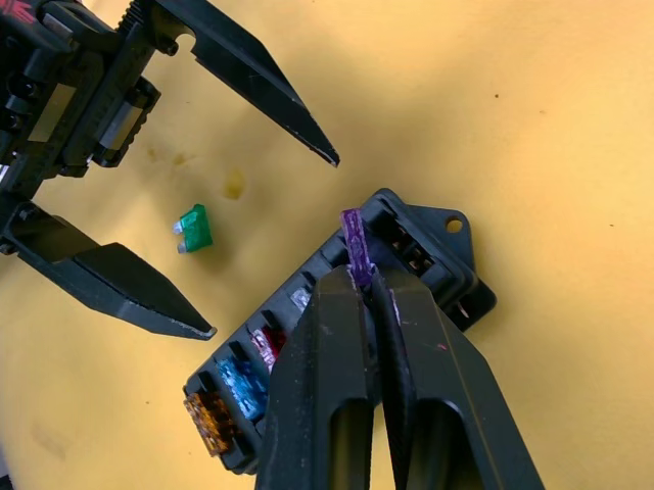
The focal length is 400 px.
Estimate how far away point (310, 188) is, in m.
0.16
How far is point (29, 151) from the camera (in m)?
0.13
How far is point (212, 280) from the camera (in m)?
0.17
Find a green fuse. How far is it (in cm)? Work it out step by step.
Position in the image: (191, 228)
Edge pixels: (187, 212), (197, 250)
Span in pixels = sqrt((197 - 187)^2 + (250 - 212)^2) = 39 px
Physical span ≈ 1.8 cm
Depth = focal length * physical span / span in pixels = 400 * 1.8 / 39 = 18.5 cm
